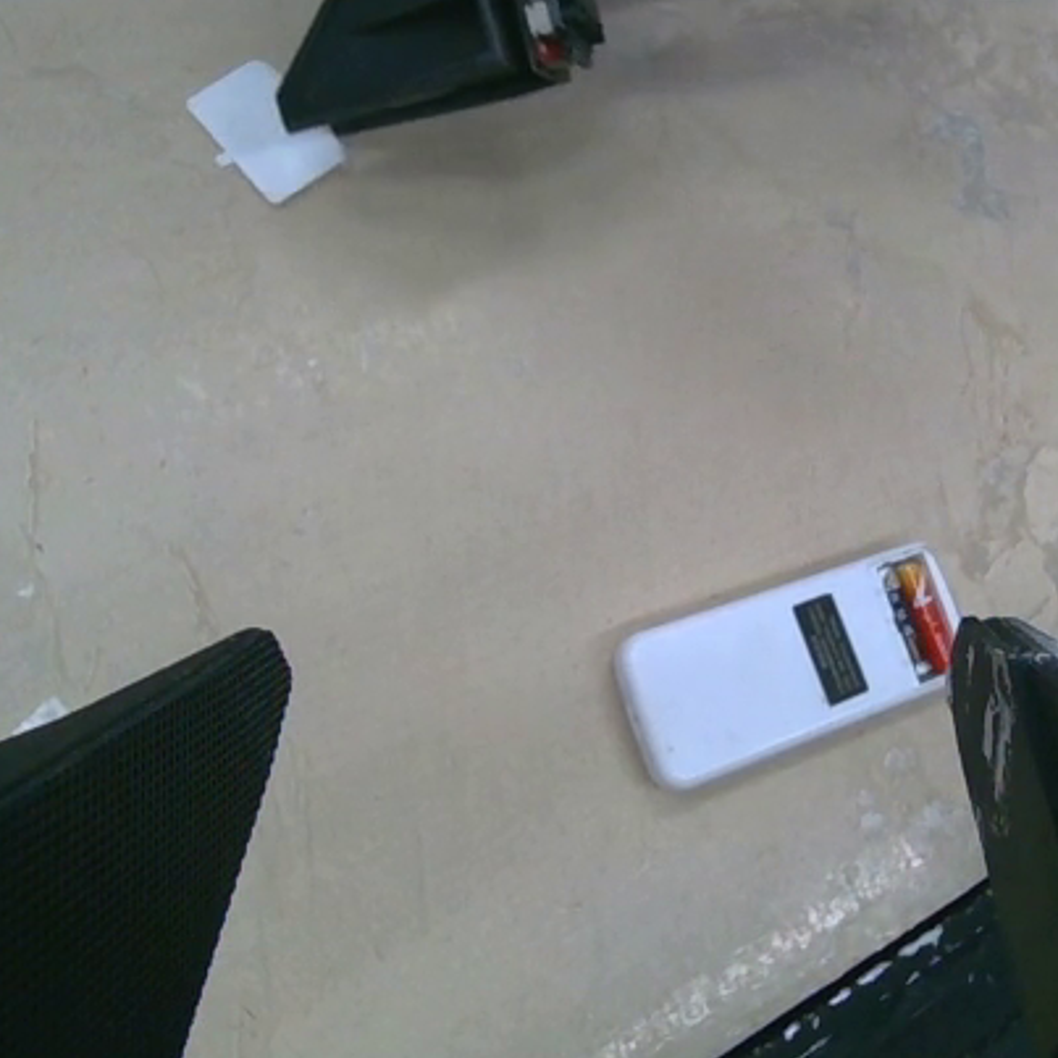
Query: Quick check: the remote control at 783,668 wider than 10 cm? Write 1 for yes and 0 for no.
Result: 0
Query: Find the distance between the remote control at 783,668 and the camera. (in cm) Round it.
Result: 39
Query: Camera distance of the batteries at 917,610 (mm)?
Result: 420
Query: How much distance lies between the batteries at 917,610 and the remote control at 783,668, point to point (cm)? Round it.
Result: 6
